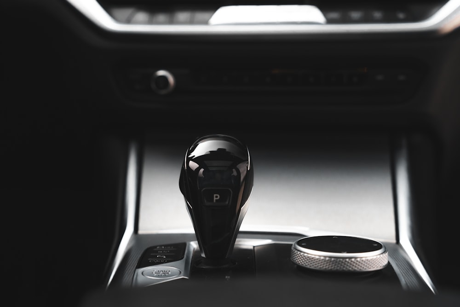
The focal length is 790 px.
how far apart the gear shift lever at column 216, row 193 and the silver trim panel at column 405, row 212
0.180 m
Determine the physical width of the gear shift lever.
0.044 m
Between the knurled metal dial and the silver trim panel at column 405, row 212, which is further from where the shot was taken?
the silver trim panel
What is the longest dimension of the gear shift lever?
0.083 m
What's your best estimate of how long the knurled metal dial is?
0.061 m
